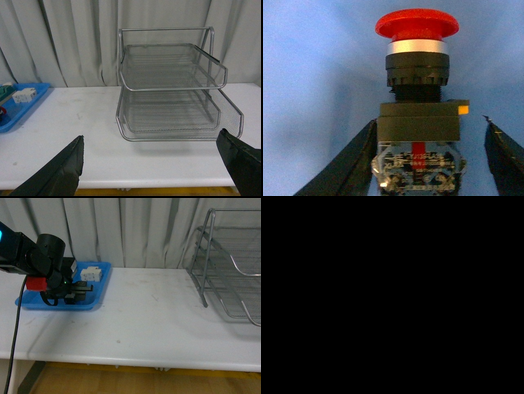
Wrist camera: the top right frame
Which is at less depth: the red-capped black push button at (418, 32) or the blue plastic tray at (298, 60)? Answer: the red-capped black push button
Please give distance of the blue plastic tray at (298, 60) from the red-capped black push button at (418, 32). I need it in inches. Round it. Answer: approximately 3 in
